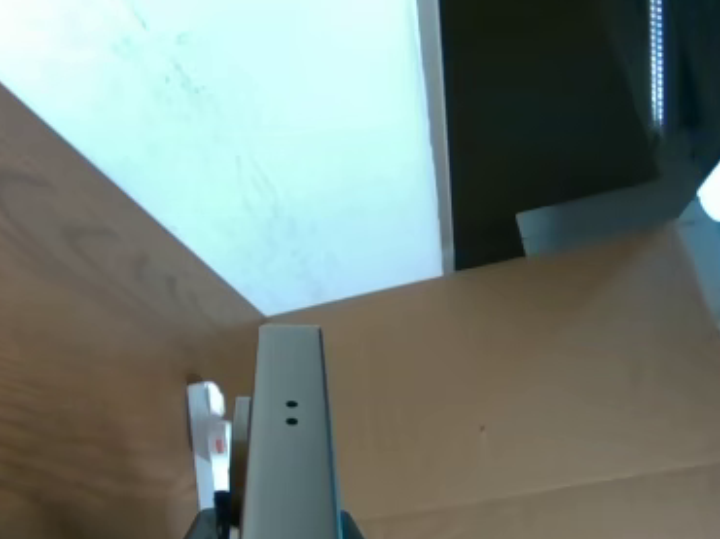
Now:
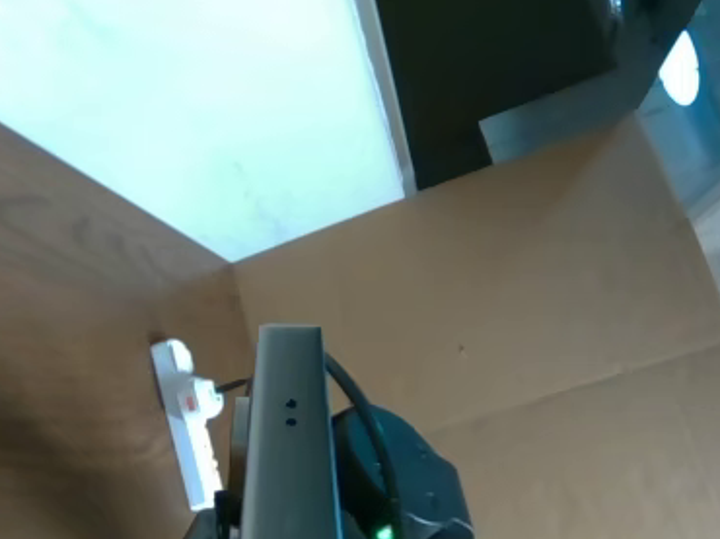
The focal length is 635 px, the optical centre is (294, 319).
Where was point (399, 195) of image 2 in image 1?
[438, 272]
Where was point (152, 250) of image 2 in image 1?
[199, 294]
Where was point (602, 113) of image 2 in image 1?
[642, 220]
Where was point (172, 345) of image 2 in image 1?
[207, 387]
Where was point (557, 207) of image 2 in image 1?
[591, 303]
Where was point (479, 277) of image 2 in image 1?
[508, 361]
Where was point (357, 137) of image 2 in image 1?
[407, 213]
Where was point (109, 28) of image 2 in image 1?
[204, 88]
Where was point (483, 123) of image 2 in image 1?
[520, 216]
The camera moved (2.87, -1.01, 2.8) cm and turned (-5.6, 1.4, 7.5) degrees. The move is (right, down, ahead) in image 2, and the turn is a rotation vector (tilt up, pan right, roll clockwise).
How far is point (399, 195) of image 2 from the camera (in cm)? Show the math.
In image 1: (438, 272)
Lens distortion: small
With the camera's turn undone = (438, 272) rotated by (5.6, -1.4, -7.5) degrees = (412, 192)
Parallax in x = 412 - 399 = 13 px
Pixels from centre = 412 - 294 = 118 px
Depth = (focal length · move right - pixels from centre · move ahead) / parallax = (635 · 2.87 - 118 · 2.8) / 13 = (1822.45 - 330.4) / 13 = 1492.05 / 13 = 114.8 cm
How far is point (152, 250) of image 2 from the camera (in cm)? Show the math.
In image 1: (199, 294)
Lens distortion: small
With the camera's turn undone = (199, 294) rotated by (5.6, -1.4, -7.5) degrees = (176, 245)
Parallax in x = 176 - 152 = 24 px
Pixels from centre = 176 - 294 = -118 px
Depth = (focal length · move right - pixels from centre · move ahead) / parallax = (635 · 2.87 - (-118) · 2.8) / 24 = (1822.45 - (-330.4)) / 24 = 2152.85 / 24 = 89.7 cm
